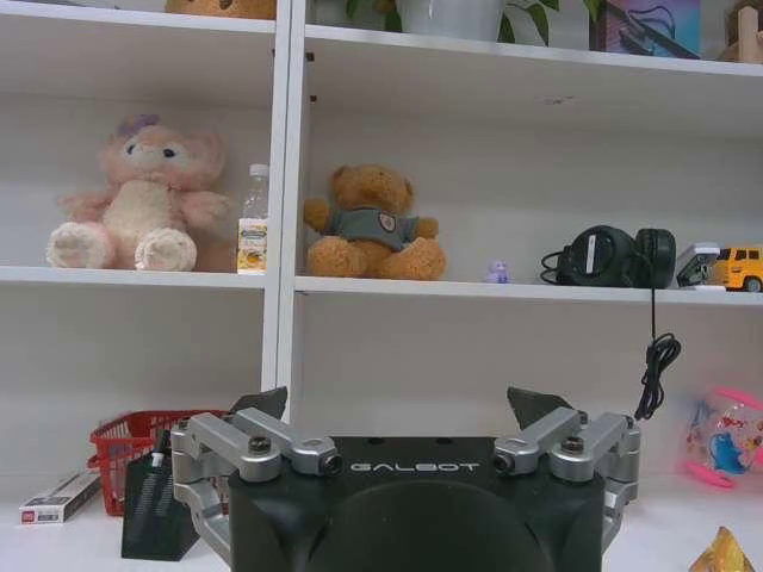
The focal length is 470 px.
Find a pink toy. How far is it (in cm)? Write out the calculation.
Pixel: (724, 440)
Opposite edges: (708, 482), (742, 392)
Size in pixels = sqrt((742 - 708)^2 + (482 - 392)^2) = 96 px
Actual size ≈ 17.4 cm
Distance from the camera = focal length * actual size / size in pixels = 470 * 17.4 / 96 = 85.2 cm
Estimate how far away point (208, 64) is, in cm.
71.0
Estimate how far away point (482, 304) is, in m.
0.878
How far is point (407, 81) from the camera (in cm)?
74.5
